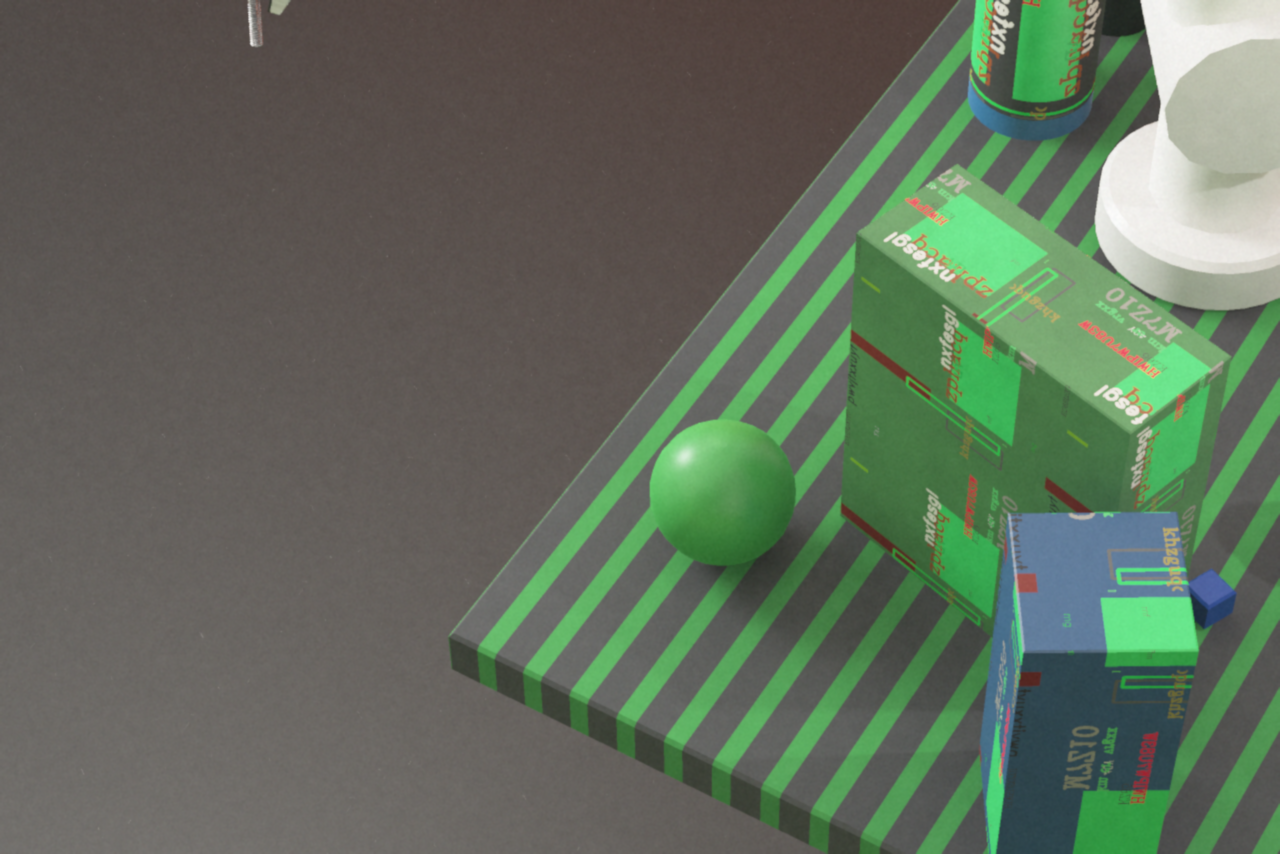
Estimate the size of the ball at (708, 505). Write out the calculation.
Physical size ≈ 6.9 cm
Edge pixels: (671, 543), (774, 441)
Size in pixels = √((774 − 671)² + (543 − 441)²) = 145 px
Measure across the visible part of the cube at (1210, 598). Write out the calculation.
Physical size ≈ 2.3 cm
Edge pixels: (1198, 577), (1222, 618)
Size in pixels = √((1222 − 1198)² + (618 − 577)²) = 48 px
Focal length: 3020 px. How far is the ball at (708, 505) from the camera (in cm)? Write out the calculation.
Distance from the camera = focal length × physical size / size in pixels = 3020 × 6.9 / 145 = 143.7 cm
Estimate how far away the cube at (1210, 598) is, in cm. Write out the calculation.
Distance from the camera = focal length × physical size / size in pixels = 3020 × 2.3 / 48 = 144.7 cm
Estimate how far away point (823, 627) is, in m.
1.440
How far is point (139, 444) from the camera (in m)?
2.737
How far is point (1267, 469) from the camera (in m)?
1.501
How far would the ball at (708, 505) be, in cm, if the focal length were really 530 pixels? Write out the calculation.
Distance from the camera = focal length × physical size / size in pixels = 530 × 6.9 / 145 = 25.2 cm
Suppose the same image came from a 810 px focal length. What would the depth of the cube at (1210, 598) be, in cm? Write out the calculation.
Distance from the camera = focal length × physical size / size in pixels = 810 × 2.3 / 48 = 38.8 cm
